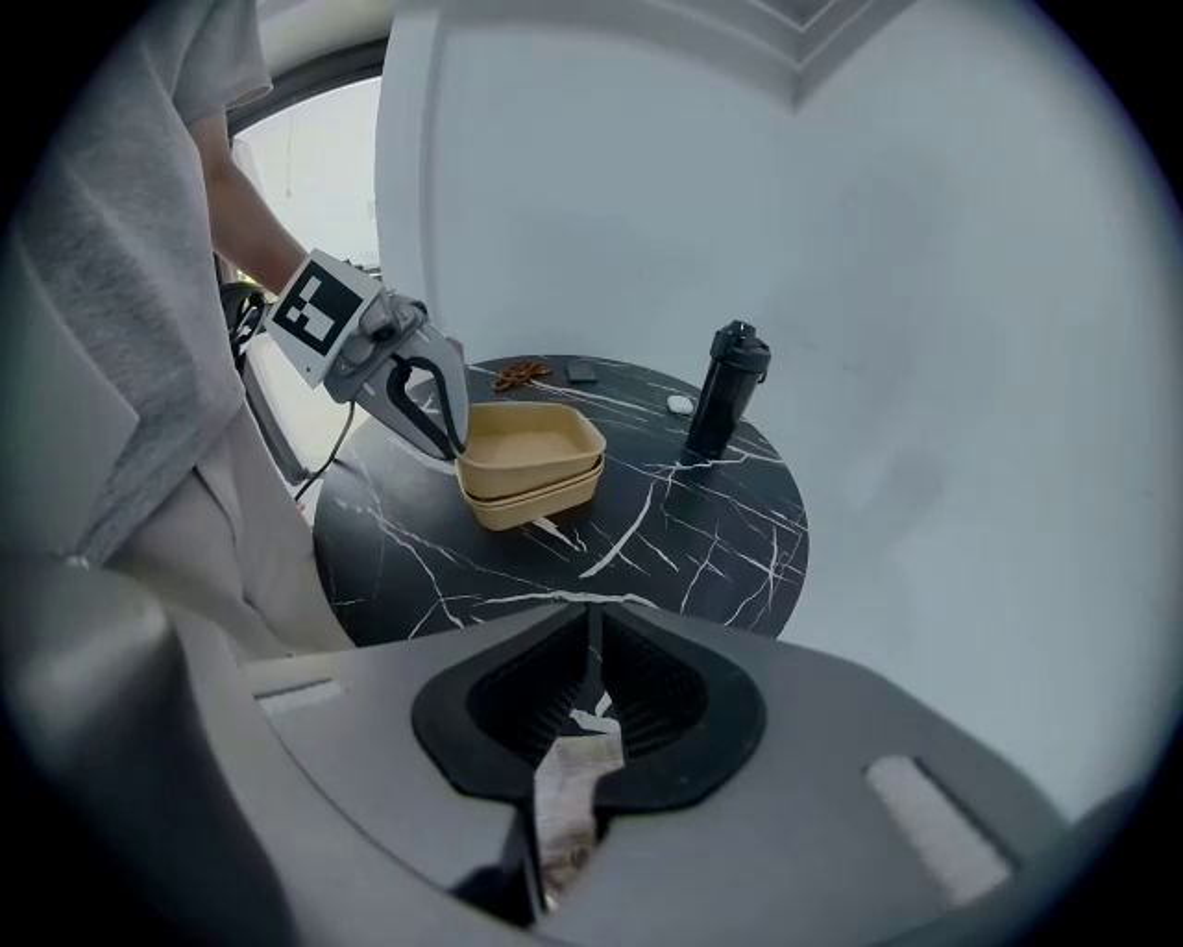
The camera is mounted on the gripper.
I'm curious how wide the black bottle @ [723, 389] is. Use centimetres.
approx. 7.2 centimetres
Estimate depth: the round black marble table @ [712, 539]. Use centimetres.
approx. 32.5 centimetres
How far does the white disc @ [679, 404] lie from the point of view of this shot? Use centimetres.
approx. 55.7 centimetres
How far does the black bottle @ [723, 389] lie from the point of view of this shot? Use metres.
approx. 0.386 metres
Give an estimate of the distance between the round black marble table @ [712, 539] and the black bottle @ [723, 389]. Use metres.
approx. 0.219 metres
